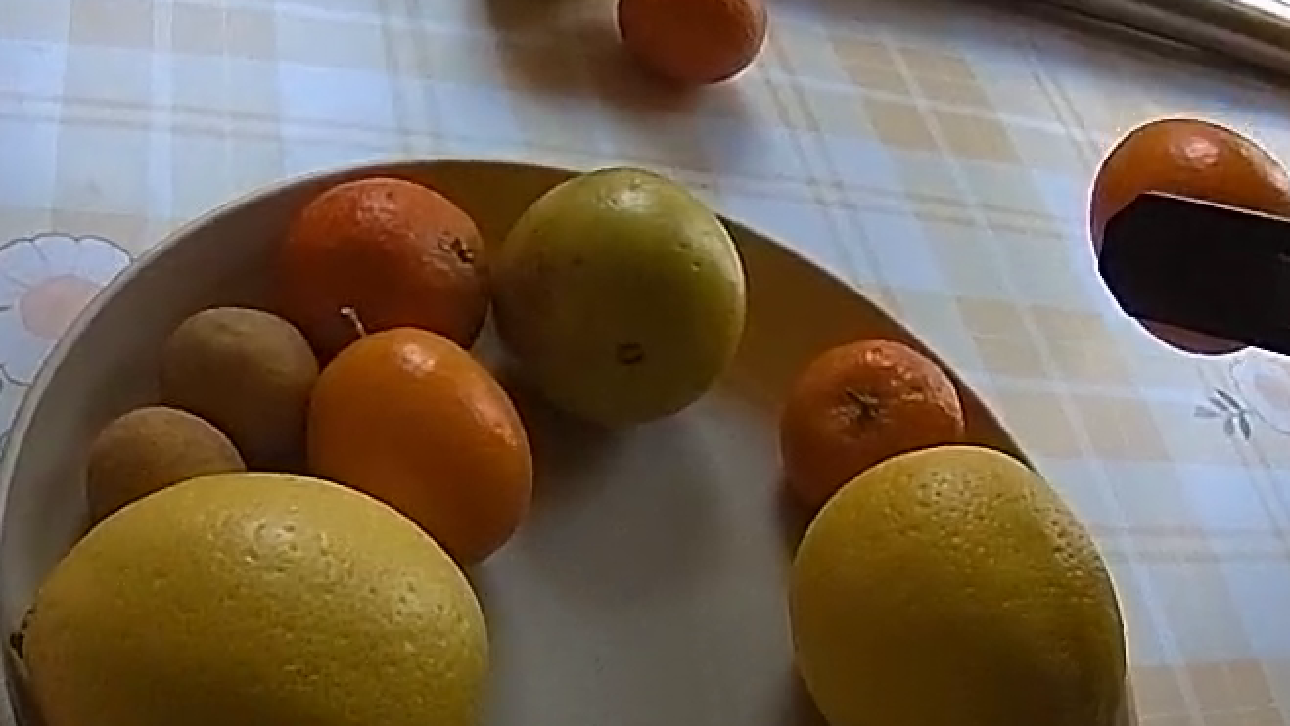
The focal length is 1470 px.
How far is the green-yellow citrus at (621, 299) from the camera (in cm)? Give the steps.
Real size ~ 4.6 cm
Endpoints: (533, 203), (708, 393)
Apparent size = sqrt((708 - 533)**2 + (393 - 203)**2) = 258 px
Distance from the camera = focal length * real size / apparent size = 1470 * 4.6 / 258 = 26.2 cm
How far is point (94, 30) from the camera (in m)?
0.32
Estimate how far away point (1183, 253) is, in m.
0.19
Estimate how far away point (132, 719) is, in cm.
17.6
